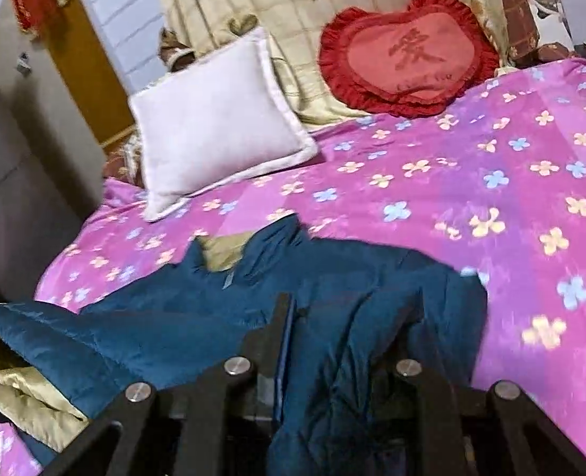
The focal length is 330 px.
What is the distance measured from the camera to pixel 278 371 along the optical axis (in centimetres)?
8.2

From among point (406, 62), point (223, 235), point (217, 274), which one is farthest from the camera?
point (406, 62)

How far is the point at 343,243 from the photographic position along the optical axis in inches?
14.61

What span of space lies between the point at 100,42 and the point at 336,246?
4.047 ft

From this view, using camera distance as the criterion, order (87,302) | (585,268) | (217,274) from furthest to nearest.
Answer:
(87,302), (217,274), (585,268)

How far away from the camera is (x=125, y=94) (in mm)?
1073

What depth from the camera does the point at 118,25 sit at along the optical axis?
88.8 centimetres

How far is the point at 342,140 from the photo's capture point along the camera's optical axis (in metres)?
0.687

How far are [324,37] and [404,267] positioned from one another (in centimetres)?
69.0

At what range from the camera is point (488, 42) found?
0.601m

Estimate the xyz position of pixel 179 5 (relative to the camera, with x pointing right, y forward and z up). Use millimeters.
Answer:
(-317, 665, 608)

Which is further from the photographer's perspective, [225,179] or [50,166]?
[50,166]

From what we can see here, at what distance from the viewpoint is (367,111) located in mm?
743

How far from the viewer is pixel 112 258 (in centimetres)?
65.9

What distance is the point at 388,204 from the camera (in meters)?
0.435

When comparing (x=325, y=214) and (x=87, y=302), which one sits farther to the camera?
(x=87, y=302)

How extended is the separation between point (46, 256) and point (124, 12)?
1.057 m

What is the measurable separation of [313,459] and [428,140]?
0.577m

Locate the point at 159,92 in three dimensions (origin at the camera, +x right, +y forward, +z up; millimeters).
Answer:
(-360, 748, 378)

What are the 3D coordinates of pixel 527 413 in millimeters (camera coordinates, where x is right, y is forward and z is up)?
(53, 53, -43)

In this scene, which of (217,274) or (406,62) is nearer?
(217,274)

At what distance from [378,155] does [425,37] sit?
1.271 feet

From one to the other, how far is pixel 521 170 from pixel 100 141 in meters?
1.549
